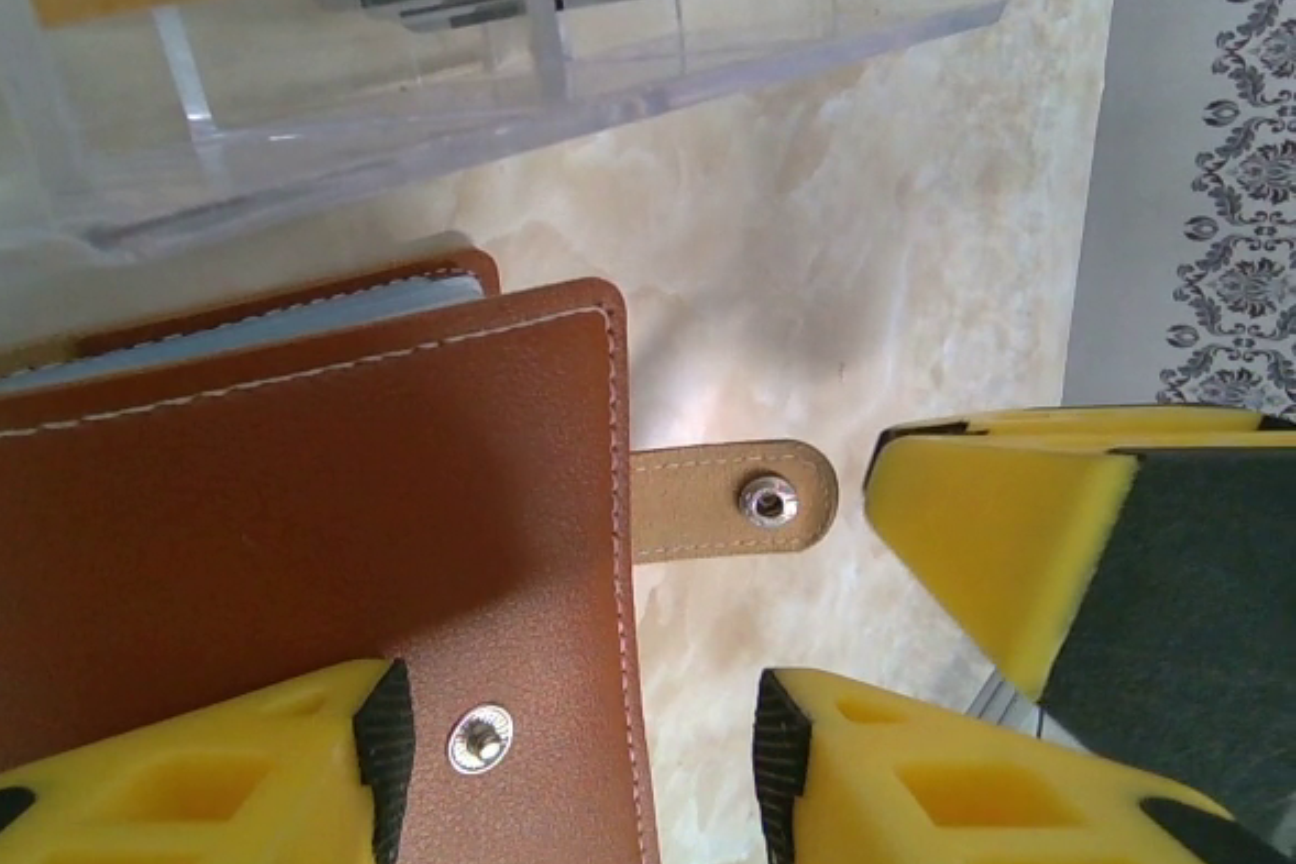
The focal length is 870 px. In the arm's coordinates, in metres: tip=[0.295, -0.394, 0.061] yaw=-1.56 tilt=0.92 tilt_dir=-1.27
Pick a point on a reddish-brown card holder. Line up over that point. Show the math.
Reddish-brown card holder: at (262, 537)
Where the gripper would land: (514, 673)
Error right in the picture ≈ -0.025 m
Error up in the picture ≈ 0.022 m
Picture right, in the arm's axes = (cos(yaw), sin(yaw)) = (cos(-1.56), sin(-1.56)) = (0.011, -1.000)
Picture up, in the arm's axes = (-sin(yaw), cos(yaw)) = (1.000, 0.011)
Move = error right × picture right + error up × picture up = -0.025 × (0.011, -1.000) + 0.022 × (1.000, 0.011) = (0.022, 0.025) m
Target = tip + move = (0.295, -0.394) + (0.022, 0.025) = (0.317, -0.369) m
Length of the move = √(0.022² + 0.025²) = 0.033 m
Lined up before moving (within 0.02 m)? 0.033 ≥ 0.02, so no
